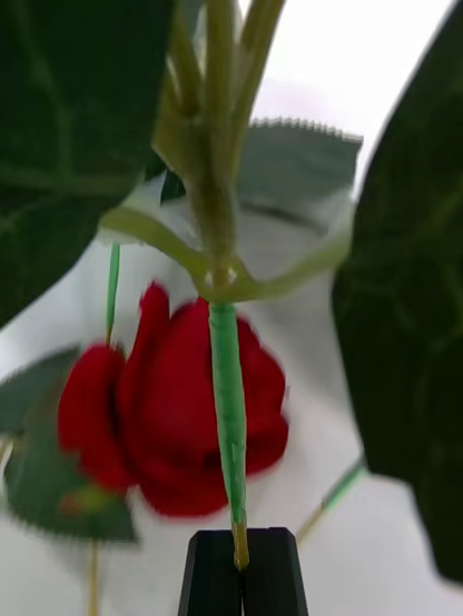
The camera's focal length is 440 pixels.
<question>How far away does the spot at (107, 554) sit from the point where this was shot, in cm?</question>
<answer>19.1 cm</answer>
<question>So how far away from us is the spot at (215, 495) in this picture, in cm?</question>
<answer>16.5 cm</answer>
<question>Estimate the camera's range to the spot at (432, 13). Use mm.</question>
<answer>271 mm</answer>
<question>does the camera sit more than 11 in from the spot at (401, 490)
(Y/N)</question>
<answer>N</answer>
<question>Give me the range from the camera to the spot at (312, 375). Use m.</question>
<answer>0.210 m</answer>
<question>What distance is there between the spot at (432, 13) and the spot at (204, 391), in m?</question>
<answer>0.277 m</answer>
